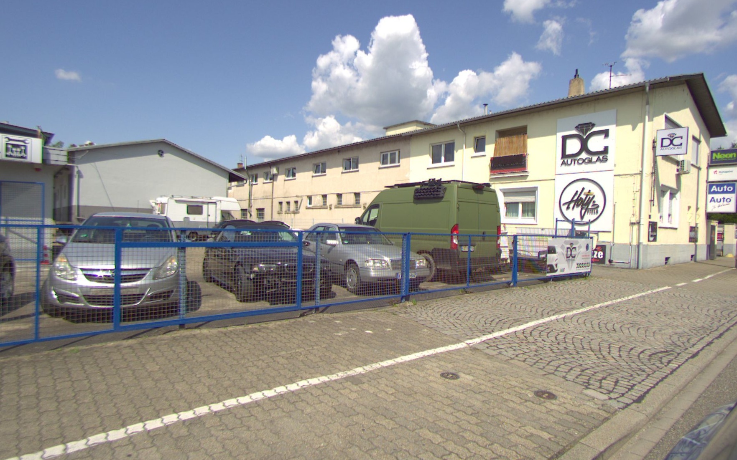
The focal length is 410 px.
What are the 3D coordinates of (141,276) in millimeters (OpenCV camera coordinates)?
(-2757, 548, 5000)

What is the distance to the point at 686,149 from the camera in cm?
1971

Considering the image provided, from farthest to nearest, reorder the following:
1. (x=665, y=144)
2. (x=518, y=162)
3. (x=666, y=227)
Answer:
(x=518, y=162) > (x=666, y=227) > (x=665, y=144)

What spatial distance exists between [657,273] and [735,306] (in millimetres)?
6830

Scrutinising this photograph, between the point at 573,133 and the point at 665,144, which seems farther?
the point at 573,133

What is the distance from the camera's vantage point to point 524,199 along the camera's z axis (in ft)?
69.2

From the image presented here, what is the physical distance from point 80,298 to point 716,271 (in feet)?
67.0

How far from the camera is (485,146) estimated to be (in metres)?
22.9

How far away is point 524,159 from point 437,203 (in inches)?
469

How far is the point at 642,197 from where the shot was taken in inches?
673

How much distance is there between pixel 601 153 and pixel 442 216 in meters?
11.6

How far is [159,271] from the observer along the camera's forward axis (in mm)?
5723

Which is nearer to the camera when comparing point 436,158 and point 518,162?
point 518,162

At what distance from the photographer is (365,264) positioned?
839cm

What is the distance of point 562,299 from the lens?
866cm

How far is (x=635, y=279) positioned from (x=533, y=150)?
932 centimetres

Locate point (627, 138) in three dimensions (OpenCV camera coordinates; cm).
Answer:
(1081, -367, 1752)

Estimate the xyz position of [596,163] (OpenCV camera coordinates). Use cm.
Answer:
(997, -279, 1834)

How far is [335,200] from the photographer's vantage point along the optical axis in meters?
32.8

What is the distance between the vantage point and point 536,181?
2042cm

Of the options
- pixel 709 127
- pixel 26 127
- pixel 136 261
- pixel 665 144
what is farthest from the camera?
pixel 26 127

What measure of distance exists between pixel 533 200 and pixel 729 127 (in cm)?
1311

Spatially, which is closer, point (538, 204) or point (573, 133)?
point (573, 133)
